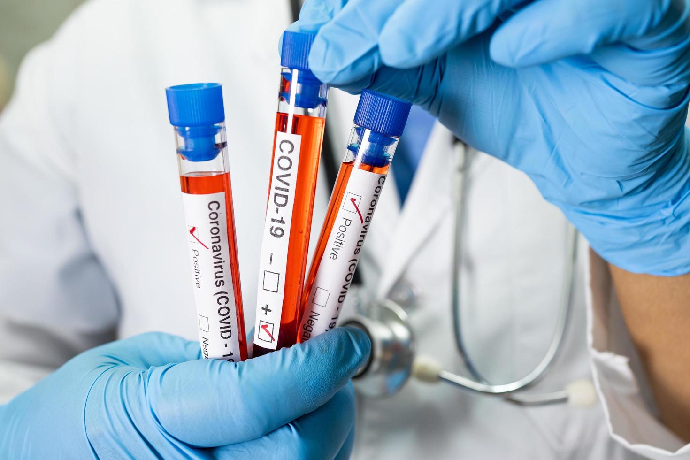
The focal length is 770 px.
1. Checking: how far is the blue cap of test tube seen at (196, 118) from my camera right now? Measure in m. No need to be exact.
0.22 m.
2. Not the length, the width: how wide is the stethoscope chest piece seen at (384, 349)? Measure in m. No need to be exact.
0.04 m.
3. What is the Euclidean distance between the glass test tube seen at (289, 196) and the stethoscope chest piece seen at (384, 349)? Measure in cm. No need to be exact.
11 cm.
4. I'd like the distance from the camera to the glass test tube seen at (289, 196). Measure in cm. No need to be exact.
23 cm.
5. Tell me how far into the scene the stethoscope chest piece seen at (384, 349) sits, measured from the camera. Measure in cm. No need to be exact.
31 cm.
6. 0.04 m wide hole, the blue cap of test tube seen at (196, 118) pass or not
Yes.
